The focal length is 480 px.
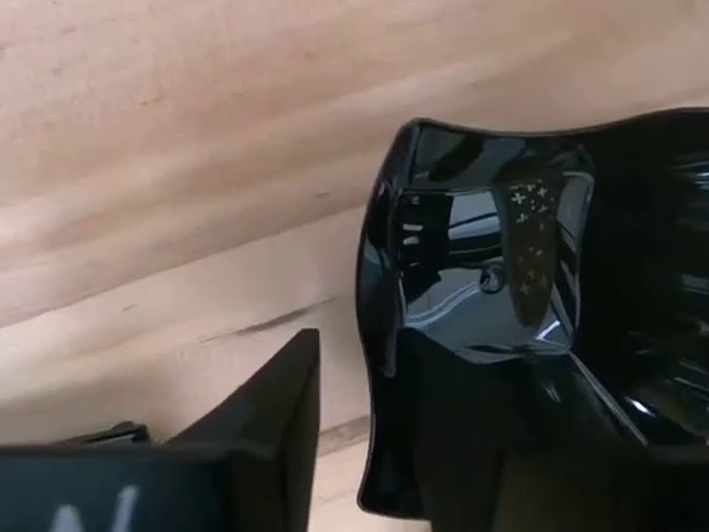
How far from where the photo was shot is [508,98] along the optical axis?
115mm

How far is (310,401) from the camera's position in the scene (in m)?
0.083

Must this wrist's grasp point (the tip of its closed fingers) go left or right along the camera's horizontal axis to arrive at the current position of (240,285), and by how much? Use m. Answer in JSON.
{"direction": "left", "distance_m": 0.030}

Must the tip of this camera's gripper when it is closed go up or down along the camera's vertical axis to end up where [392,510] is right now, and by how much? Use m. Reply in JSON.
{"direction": "down", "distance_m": 0.032}

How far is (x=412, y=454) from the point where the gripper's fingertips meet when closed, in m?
0.025

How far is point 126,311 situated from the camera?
0.111m

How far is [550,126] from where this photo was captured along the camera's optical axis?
4.73 inches

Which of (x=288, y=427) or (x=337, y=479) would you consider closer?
(x=288, y=427)

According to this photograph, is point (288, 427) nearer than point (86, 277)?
Yes

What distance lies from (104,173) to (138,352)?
4.4cm

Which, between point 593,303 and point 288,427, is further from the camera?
point 593,303

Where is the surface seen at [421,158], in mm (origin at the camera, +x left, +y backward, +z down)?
(-13, -100, -22)

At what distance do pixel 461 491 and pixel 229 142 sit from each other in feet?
0.266

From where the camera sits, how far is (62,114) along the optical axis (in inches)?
3.69

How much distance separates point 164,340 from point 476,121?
0.303ft

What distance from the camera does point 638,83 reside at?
122mm

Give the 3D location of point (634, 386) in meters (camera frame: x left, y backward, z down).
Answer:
(-0.065, -0.115, 0.028)

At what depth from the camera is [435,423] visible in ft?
0.268

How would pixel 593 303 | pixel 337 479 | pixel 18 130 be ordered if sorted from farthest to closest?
pixel 337 479, pixel 593 303, pixel 18 130

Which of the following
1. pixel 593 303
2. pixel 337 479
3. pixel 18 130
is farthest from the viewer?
pixel 337 479

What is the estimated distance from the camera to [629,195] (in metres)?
0.110

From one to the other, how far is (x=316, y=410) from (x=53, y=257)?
6.8 centimetres

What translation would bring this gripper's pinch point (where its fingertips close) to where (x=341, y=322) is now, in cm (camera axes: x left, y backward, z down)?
(0.5, -1.5, -0.5)

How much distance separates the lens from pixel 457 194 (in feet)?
0.332

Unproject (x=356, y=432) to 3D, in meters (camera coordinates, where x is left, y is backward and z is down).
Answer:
(0.000, -0.139, 0.048)
